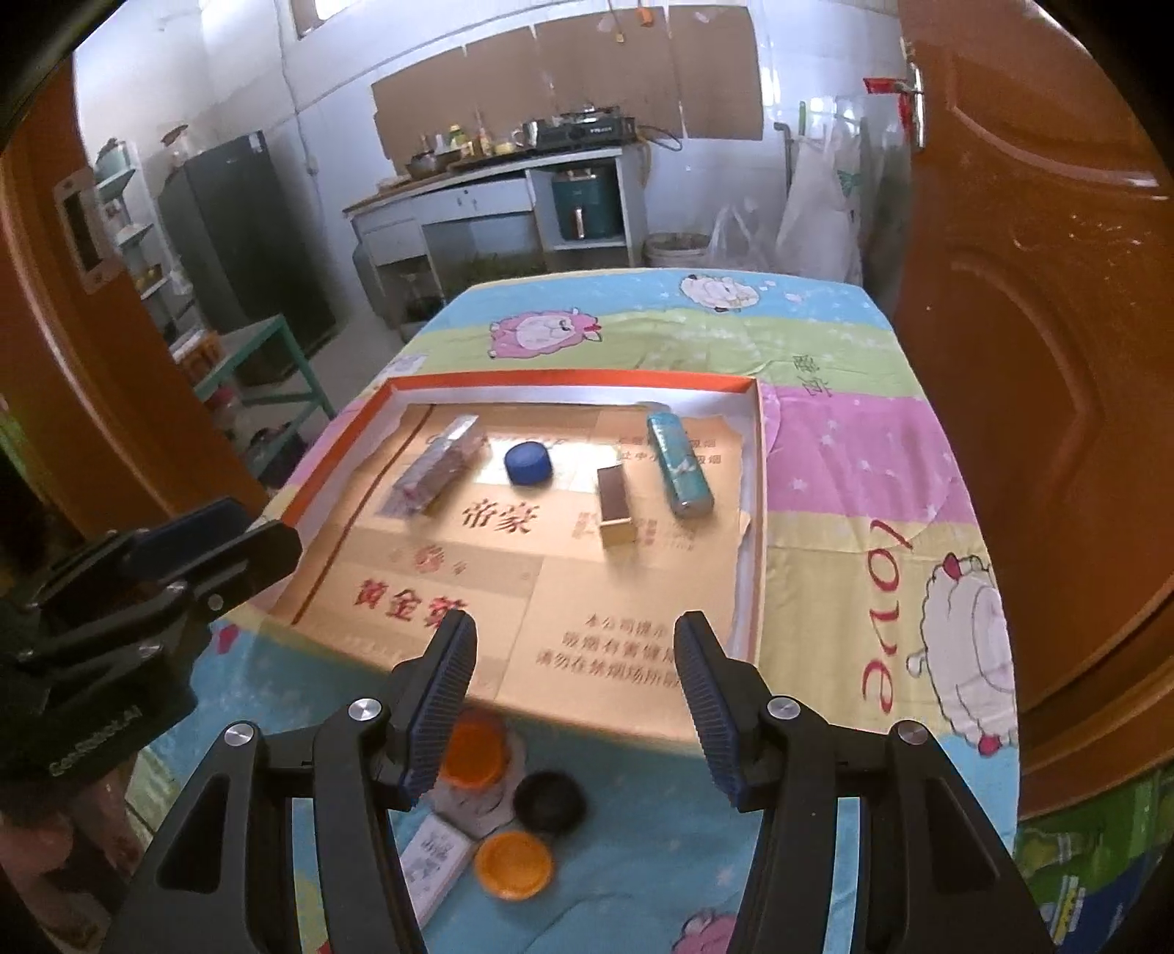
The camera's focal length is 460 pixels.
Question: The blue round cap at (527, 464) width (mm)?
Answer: It measures about 28 millimeters.

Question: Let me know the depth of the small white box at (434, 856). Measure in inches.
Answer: Looks like 5.6 inches.

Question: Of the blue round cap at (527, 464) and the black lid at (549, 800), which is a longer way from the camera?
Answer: It would be the blue round cap.

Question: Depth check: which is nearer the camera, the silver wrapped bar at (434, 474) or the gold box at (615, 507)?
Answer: the gold box

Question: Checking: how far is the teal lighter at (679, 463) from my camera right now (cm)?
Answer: It's roughly 25.9 centimeters from the lens.

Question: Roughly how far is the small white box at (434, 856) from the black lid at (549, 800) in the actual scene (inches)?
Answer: It comes to 2.3 inches.

